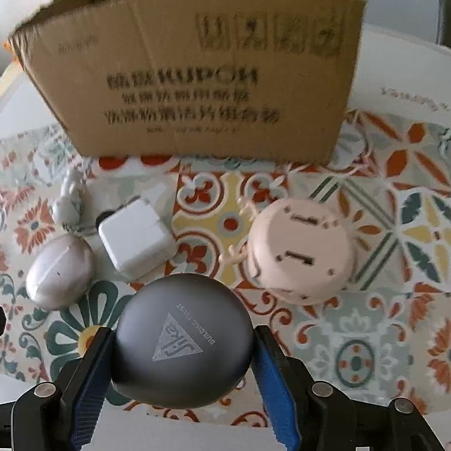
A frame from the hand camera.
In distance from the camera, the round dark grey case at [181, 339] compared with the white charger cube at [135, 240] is closer.
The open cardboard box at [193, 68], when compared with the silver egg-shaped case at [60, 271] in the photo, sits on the right.
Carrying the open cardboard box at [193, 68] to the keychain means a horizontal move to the left in the frame.
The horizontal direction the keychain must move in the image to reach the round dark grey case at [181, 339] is right.
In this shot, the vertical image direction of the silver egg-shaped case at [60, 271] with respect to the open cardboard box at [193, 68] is down.
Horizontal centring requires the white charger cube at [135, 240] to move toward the right.
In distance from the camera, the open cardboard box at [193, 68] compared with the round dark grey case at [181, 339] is farther.
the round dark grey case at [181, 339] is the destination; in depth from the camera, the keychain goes closer
